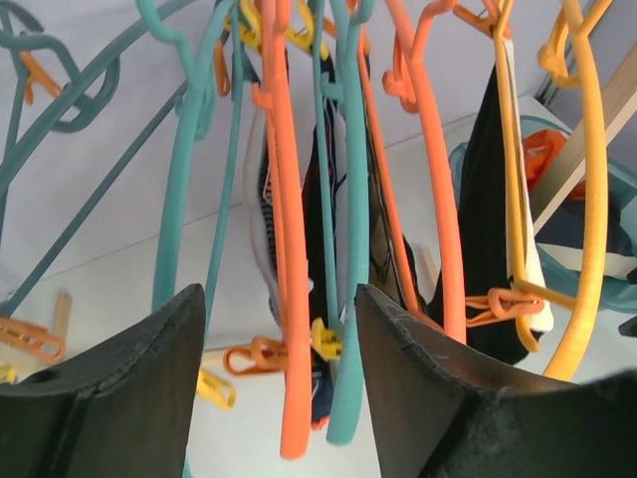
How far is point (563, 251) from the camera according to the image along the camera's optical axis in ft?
2.301

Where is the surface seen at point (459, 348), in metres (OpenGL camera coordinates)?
(0.030, -0.023, -0.093)

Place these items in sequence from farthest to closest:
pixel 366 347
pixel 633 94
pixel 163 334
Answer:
pixel 633 94
pixel 366 347
pixel 163 334

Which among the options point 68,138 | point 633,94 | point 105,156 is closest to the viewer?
point 633,94

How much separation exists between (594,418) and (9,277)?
81.2 centimetres

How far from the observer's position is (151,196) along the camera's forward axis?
675 mm

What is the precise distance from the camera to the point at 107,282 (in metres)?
0.700

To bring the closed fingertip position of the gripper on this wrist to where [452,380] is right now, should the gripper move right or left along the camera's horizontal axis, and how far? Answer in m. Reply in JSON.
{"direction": "right", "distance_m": 0.034}

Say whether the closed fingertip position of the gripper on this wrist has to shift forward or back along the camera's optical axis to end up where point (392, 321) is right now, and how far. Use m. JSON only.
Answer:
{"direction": "back", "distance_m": 0.042}

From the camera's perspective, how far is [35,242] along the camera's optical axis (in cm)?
62.6

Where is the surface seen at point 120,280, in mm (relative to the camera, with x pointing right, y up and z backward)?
(-337, -71, -702)

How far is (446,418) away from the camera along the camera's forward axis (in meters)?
0.068

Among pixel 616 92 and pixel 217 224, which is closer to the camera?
pixel 616 92

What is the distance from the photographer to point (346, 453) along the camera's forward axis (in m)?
0.574

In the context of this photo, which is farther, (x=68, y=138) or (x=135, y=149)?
(x=135, y=149)

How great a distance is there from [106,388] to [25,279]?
763mm

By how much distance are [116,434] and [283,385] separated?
57.9 cm

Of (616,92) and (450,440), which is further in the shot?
(616,92)

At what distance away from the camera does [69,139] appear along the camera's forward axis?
0.529 meters

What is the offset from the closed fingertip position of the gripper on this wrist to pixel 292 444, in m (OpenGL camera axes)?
(-0.001, -0.090, -0.074)

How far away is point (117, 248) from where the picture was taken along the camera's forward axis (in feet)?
2.396

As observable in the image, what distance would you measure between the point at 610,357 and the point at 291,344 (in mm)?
646

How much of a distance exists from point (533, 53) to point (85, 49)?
2.676 feet

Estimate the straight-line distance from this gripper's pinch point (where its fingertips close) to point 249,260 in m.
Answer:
0.592

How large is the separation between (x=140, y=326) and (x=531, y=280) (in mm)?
251

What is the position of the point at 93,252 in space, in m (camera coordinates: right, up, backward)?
(-0.388, -0.023, -0.705)

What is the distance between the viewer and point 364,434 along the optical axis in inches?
23.16
